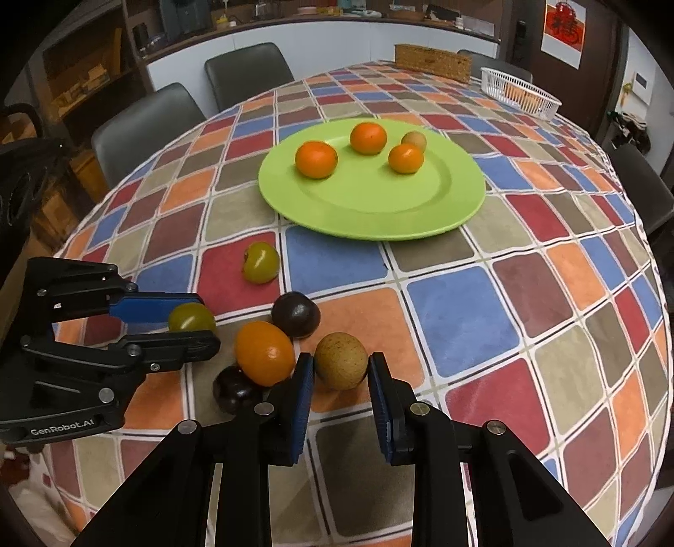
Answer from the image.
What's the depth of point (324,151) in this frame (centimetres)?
Approximately 21.5 cm.
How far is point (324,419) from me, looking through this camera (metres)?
Its depth is about 0.131 m.
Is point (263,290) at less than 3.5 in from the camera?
no
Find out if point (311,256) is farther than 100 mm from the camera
yes
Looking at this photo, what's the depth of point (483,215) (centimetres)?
Roughly 21.1 cm.
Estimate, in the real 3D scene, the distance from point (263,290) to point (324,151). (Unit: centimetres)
Roughly 13.9 cm.
